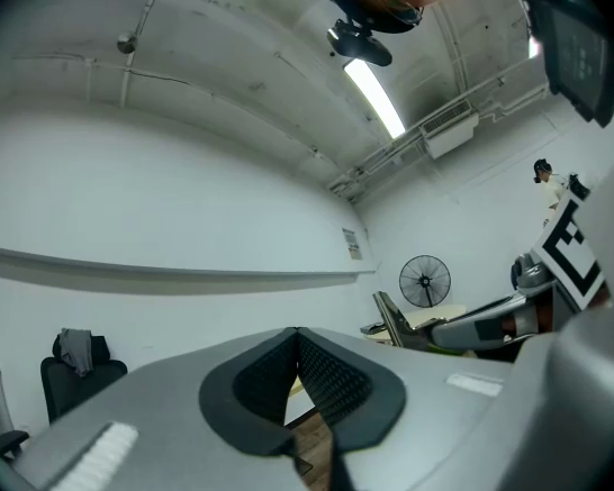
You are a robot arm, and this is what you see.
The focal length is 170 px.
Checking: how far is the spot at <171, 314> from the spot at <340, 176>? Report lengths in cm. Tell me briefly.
Around 305cm.
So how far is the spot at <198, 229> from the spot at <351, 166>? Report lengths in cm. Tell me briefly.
About 279cm.
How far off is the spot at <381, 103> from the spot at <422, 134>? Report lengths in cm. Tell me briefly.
Around 128cm, point to point.
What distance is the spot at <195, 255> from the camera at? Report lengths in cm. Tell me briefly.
Estimated at 105cm.
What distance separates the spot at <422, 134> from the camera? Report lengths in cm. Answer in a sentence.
The camera is 224cm from the spot at <422, 134>.
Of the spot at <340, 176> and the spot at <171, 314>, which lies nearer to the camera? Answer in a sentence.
The spot at <171, 314> is closest.
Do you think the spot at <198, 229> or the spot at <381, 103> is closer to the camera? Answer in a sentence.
The spot at <198, 229> is closest.
